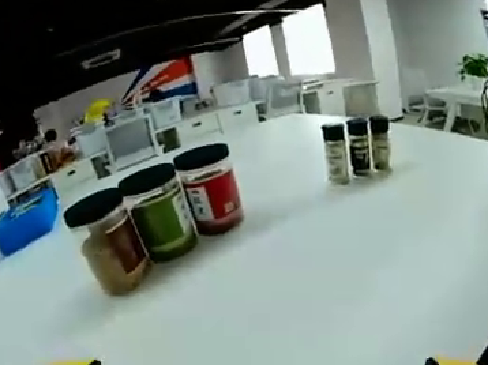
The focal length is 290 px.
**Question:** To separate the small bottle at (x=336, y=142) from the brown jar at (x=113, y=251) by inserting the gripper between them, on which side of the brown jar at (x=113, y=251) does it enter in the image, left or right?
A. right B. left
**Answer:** A

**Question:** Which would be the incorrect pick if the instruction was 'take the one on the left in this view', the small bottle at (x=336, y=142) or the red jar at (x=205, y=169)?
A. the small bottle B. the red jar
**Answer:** A

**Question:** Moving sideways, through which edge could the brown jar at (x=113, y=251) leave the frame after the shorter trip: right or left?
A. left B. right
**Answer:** A

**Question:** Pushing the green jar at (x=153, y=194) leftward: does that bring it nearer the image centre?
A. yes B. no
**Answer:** B

